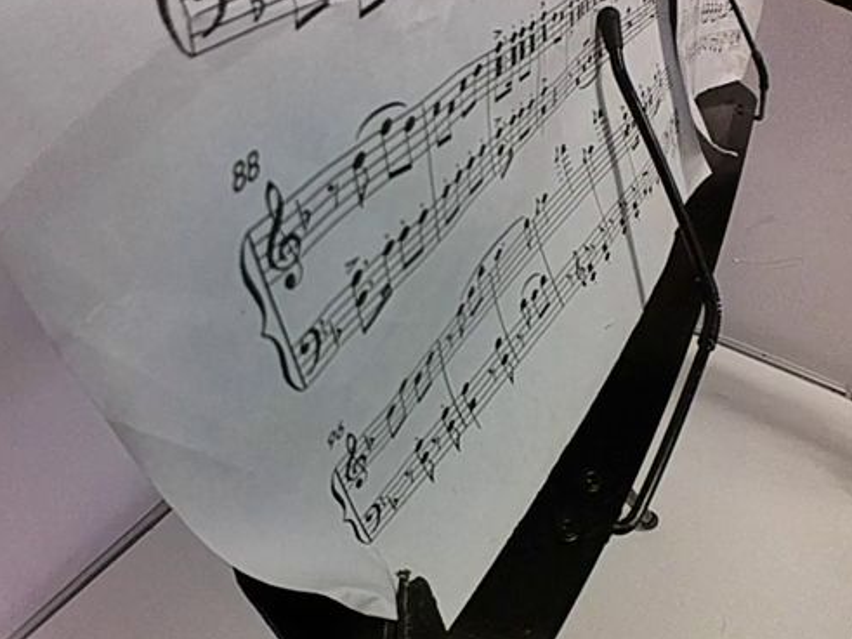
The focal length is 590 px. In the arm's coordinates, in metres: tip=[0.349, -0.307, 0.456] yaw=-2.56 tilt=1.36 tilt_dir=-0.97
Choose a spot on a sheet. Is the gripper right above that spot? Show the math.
Sheet: at (299, 158)
Going straight down, the gripper lands at: (395, 606)
Offset right in the image ≈ -0.005 m
Offset up in the image ≈ 0.015 m
Image right, in the arm's axes = (cos(yaw), sin(yaw)) = (cos(-2.56), sin(-2.56)) = (-0.836, -0.549)
Image up, in the arm's axes = (-sin(yaw), cos(yaw)) = (0.549, -0.836)
Move = offset right × image right + offset up × image up = -0.005 × (-0.836, -0.549) + 0.015 × (0.549, -0.836) = (0.012, -0.010) m
New position = tip + move = (0.349, -0.307) + (0.012, -0.010) = (0.361, -0.317) m
Length of the move = √(0.012² + (-0.010)²) = 0.016 m
Lined up (within 0.02 m)? 0.016 < 0.02, so yes
